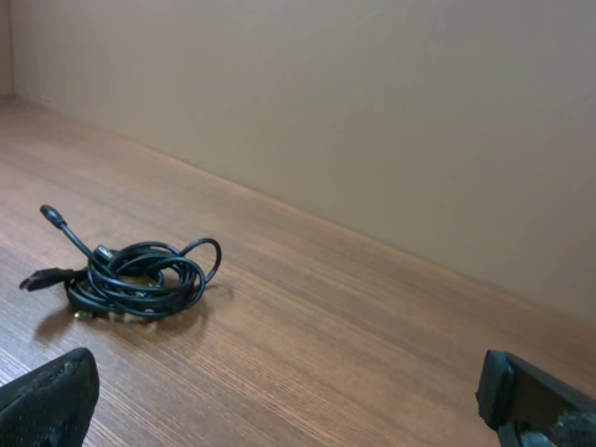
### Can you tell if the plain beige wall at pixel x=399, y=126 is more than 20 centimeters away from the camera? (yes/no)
yes

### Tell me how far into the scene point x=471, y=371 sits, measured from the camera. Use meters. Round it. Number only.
0.41

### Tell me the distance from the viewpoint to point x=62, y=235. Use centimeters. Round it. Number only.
45

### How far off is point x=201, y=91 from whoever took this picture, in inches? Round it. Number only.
28

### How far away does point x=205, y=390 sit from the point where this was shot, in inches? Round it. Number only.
12

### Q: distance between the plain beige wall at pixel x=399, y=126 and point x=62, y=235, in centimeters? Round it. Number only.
46

